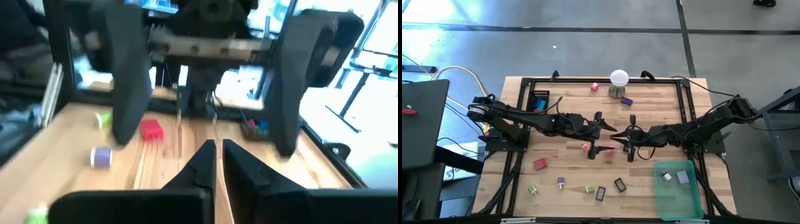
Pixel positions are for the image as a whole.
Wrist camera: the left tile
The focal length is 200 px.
**Question:** How far forward is the red block at <150, 130>, measured from the fingertips along where the gripper points?
(A) 168 mm
(B) 338 mm
**Answer:** B

**Question:** Which way, and how far, should the hand shift sideways to be centered on the red block at <150, 130>?
(A) left 136 mm
(B) right 136 mm
**Answer:** A

